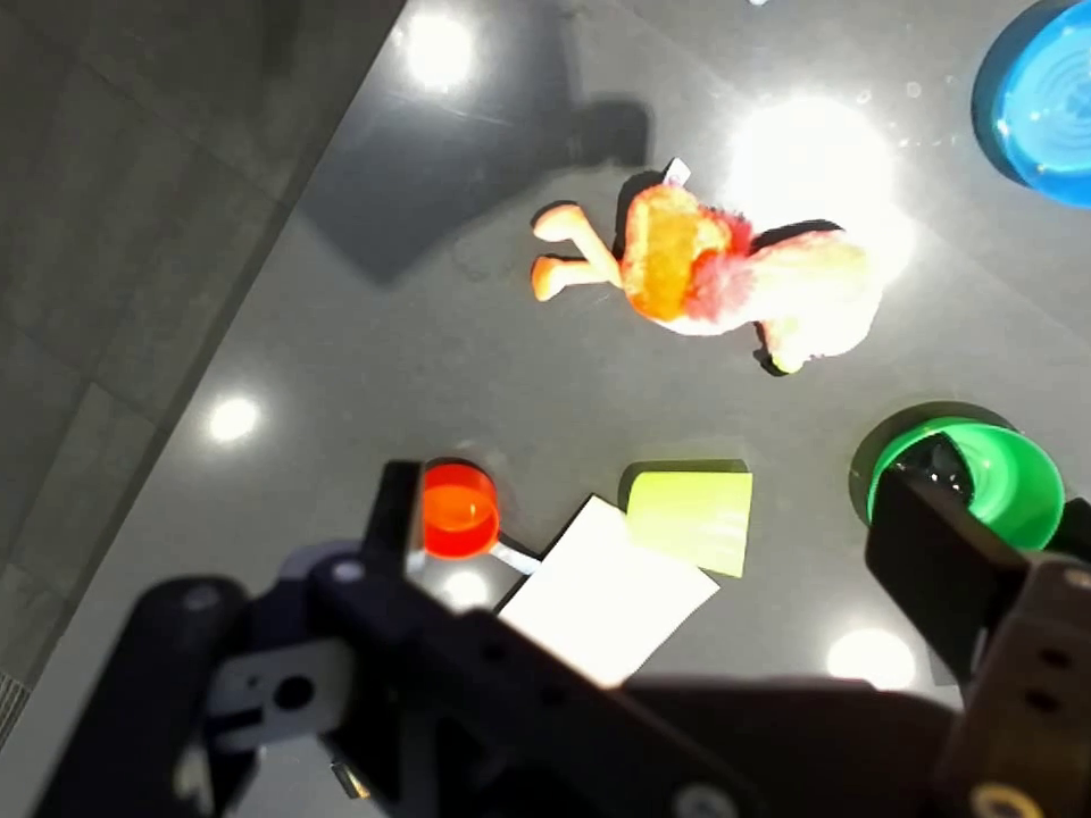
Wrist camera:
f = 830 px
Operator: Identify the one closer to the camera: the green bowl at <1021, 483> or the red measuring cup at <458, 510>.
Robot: The green bowl sits closer.
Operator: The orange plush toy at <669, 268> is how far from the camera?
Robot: It's roughly 0.530 m from the lens.
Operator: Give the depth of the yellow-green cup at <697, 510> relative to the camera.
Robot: Somewhere near 0.601 m.
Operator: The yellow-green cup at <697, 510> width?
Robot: Probably around 0.085 m.
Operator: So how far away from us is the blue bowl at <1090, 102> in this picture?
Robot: About 0.511 m from the camera.
